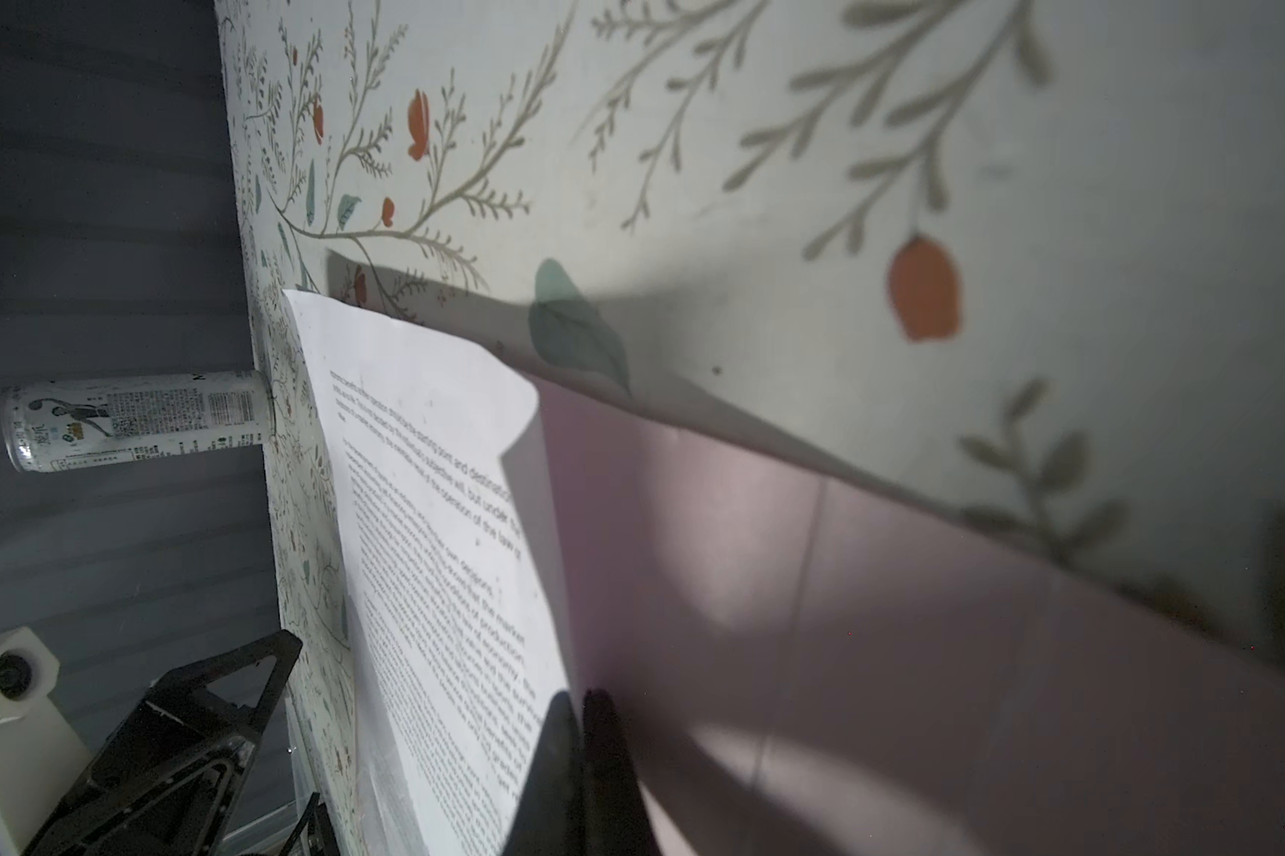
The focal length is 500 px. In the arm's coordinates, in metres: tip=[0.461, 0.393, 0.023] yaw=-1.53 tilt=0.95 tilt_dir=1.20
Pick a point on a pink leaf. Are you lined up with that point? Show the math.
Pink leaf: at (860, 616)
Spot straight below the gripper: (607, 703)
Offset right in the picture ≈ 0.045 m
Offset up in the picture ≈ 0.035 m
Picture right, in the arm's axes = (cos(yaw), sin(yaw)) = (cos(-1.53), sin(-1.53)) = (0.041, -0.999)
Picture up, in the arm's axes = (-sin(yaw), cos(yaw)) = (0.999, 0.041)
Move = offset right · picture right + offset up · picture up = 0.045 · (0.041, -0.999) + 0.035 · (0.999, 0.041) = (0.037, -0.044) m
New position = tip + move = (0.461, 0.393) + (0.037, -0.044) = (0.498, 0.349) m
Distance to move = √(0.037² + (-0.044)²) = 0.057 m
Lined up (within 0.02 m)? 0.057 ≥ 0.02, so no
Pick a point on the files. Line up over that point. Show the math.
Files: at (437, 540)
Spot straight below the gripper: (607, 703)
Offset right in the picture ≈ -0.075 m
Offset up in the picture ≈ 0.012 m
Picture right, in the arm's axes = (cos(yaw), sin(yaw)) = (cos(-1.53), sin(-1.53)) = (0.041, -0.999)
Picture up, in the arm's axes = (-sin(yaw), cos(yaw)) = (0.999, 0.041)
Move = offset right · picture right + offset up · picture up = -0.075 · (0.041, -0.999) + 0.012 · (0.999, 0.041) = (0.009, 0.075) m
New position = tip + move = (0.461, 0.393) + (0.009, 0.075) = (0.470, 0.468) m
Distance to move = √(0.009² + 0.075²) = 0.076 m
Already lined up (within 0.02 m)? 0.076 ≥ 0.02, so no
